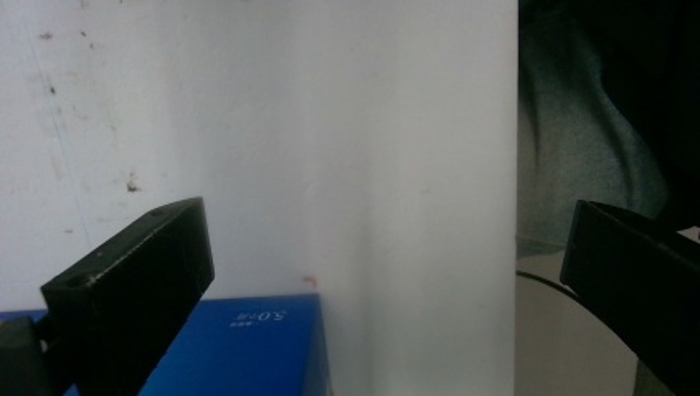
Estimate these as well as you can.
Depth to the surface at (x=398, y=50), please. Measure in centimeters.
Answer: It's roughly 22.0 centimeters from the lens.
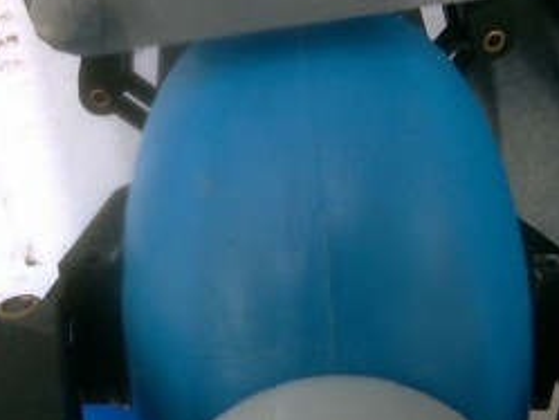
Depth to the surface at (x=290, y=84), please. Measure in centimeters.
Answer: It's roughly 7.1 centimeters from the lens.
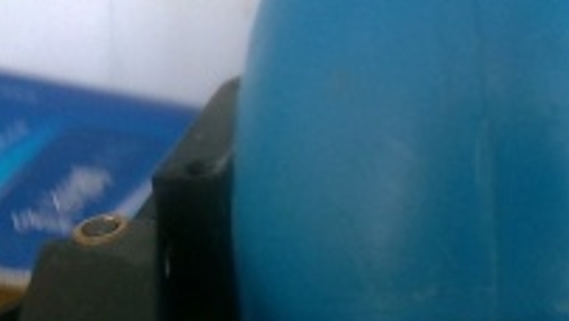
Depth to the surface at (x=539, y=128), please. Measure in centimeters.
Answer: It's roughly 6.2 centimeters from the lens.
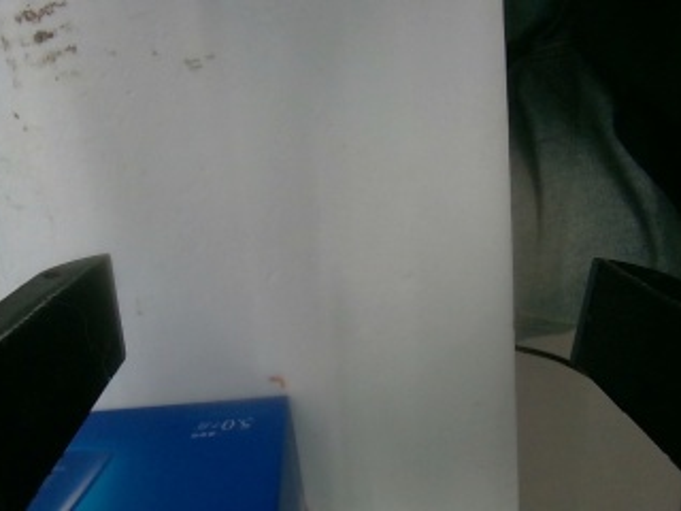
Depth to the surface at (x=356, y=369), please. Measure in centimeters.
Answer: It's roughly 28.6 centimeters from the lens.
